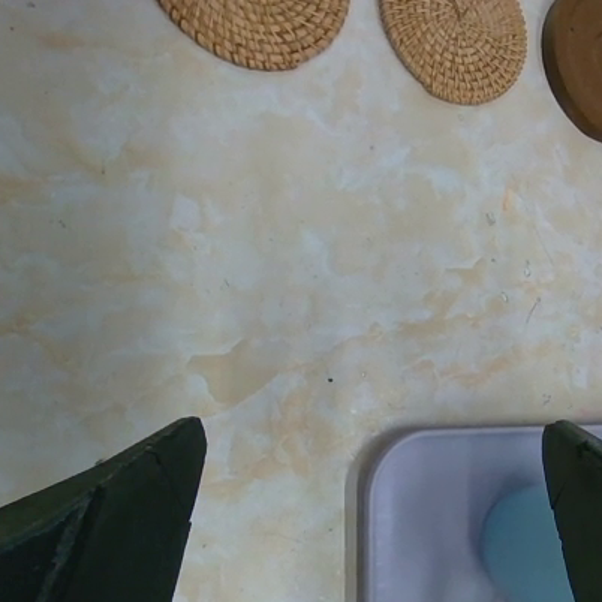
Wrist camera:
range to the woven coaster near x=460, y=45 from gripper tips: 28.6 cm
